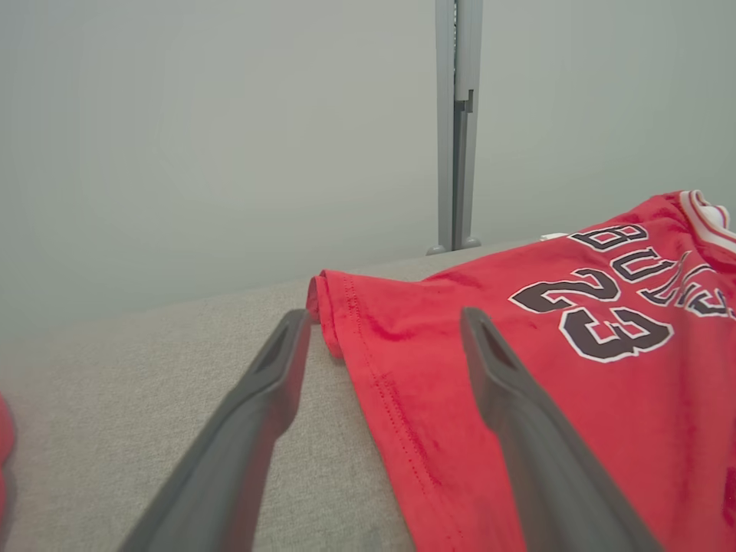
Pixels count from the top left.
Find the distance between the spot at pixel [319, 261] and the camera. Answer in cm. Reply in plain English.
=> It's 66.2 centimeters away.
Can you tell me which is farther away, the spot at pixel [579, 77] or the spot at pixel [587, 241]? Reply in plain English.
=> The spot at pixel [579, 77] lies farther out.
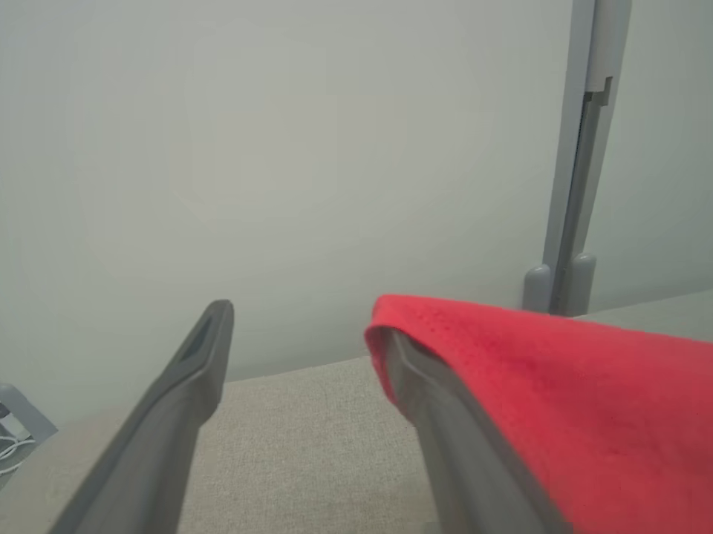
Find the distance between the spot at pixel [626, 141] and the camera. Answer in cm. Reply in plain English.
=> It's 52.1 centimeters away.
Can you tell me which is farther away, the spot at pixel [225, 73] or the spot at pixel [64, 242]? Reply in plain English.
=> The spot at pixel [64, 242] lies farther out.
